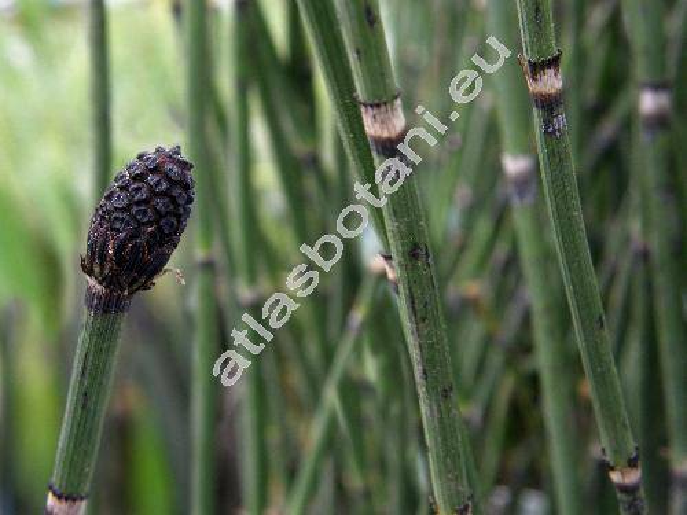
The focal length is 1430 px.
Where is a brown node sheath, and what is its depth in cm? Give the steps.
Pixel: (546, 91)
Opposite edges: (539, 61), (558, 136)
Size in pixels = sqrt((558 - 539)^2 + (136 - 61)^2) = 77 px
True size ≈ 1.1 cm
Distance = focal length * true size / size in pixels = 1430 * 1.1 / 77 = 20.4 cm
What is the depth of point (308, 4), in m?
0.209
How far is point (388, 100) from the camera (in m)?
0.195
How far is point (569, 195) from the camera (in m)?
0.207
